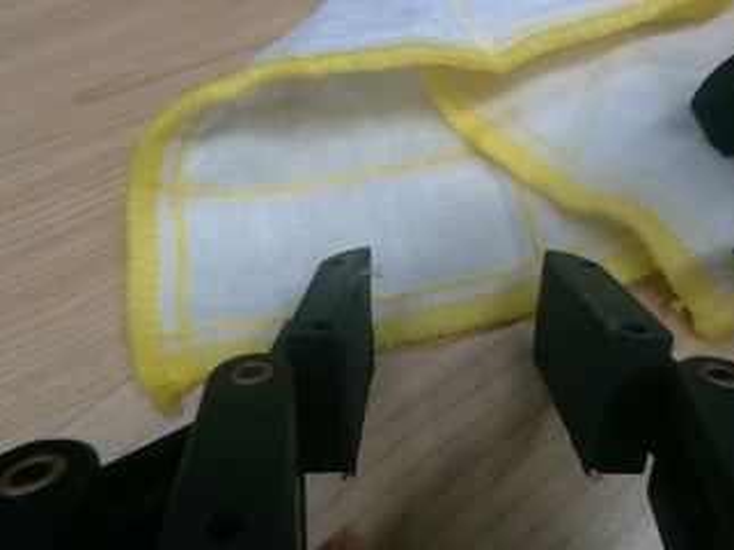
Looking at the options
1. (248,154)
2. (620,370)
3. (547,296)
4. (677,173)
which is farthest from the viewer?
(248,154)

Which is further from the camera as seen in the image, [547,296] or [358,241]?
[358,241]

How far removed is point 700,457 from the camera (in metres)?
0.051

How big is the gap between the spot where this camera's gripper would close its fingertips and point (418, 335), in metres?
0.011

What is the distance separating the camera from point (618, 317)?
6.6cm

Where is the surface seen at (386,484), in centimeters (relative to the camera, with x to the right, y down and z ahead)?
(0.4, 4.0, 9.6)

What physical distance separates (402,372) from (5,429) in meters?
0.082

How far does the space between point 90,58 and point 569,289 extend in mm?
165

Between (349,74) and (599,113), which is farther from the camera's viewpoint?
(349,74)

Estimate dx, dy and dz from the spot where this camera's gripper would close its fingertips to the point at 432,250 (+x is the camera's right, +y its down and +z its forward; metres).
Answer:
(-0.004, -0.013, 0.006)

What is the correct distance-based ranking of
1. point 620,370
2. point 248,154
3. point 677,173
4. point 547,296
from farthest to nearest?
1. point 248,154
2. point 677,173
3. point 547,296
4. point 620,370

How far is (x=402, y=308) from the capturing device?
0.113m

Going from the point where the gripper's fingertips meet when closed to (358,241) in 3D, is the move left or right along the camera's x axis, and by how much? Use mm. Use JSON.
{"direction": "left", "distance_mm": 21}

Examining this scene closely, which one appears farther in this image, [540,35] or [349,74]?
[349,74]

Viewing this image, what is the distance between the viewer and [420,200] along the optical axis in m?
0.127

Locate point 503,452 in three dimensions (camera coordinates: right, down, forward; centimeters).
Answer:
(2.7, 3.5, 9.6)

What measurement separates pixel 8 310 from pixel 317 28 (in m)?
0.099

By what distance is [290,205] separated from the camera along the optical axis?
0.422ft

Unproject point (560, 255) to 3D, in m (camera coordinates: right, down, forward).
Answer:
(0.035, -0.004, 0.087)

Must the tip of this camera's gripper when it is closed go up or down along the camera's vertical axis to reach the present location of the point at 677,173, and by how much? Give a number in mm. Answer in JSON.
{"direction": "up", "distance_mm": 32}

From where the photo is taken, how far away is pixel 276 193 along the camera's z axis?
13.1 centimetres

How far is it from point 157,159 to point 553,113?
103mm

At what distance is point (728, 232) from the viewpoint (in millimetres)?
100

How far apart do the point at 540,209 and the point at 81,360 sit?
0.111 m

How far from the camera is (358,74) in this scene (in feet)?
0.479

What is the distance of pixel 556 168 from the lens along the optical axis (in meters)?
0.122

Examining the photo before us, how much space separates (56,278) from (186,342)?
1.55 inches
